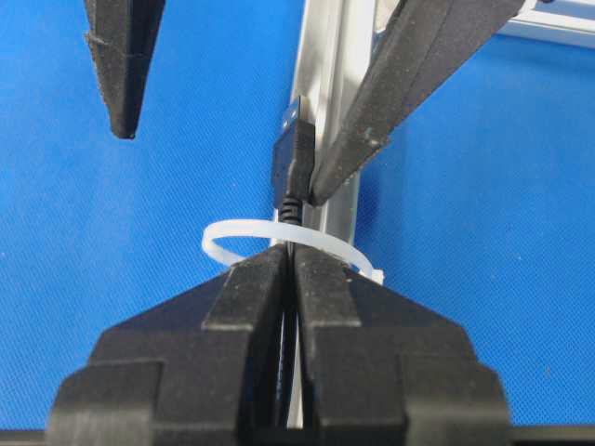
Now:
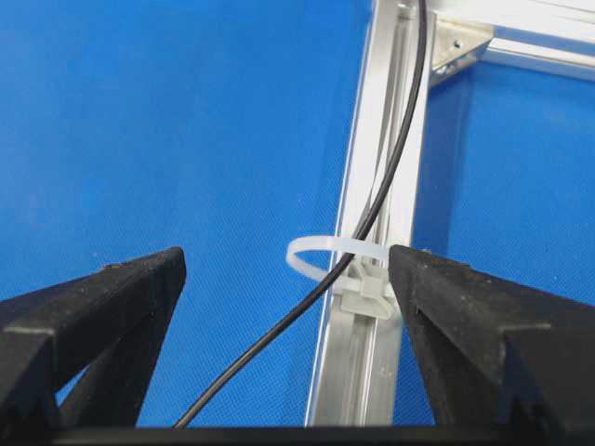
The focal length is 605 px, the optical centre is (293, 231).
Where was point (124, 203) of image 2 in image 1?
[35, 195]
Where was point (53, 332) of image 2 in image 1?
on the gripper
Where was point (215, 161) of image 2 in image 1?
[139, 144]
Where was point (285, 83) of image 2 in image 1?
[218, 55]
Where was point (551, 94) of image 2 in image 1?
[511, 56]
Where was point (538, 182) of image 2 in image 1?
[500, 152]
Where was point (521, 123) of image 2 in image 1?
[478, 88]
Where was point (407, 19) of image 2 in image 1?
out of view
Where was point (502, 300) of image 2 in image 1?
on the gripper
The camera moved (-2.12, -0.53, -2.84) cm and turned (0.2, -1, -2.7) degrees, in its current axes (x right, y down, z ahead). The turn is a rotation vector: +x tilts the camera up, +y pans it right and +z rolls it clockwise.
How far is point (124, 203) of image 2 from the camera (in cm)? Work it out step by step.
Match in image 1: (35, 195)
Lens distortion: small
With the camera's turn undone = (35, 195) rotated by (-0.2, 1, 2.7) degrees = (49, 186)
Parallax in x = 49 - 124 = -75 px
Pixels from centre = 49 - 293 = -244 px
Depth = (focal length × move right - pixels from centre × move ahead) / parallax = (605 × (-2.12) - (-244) × (-2.84)) / (-75) = (-1282.6 - 692.96) / (-75) = -1975.56 / (-75) = 26.3 cm
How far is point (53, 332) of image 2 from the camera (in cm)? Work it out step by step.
Match in image 1: it moves with the camera, so can't triangulate
Estimated depth ≈ 8.8 cm
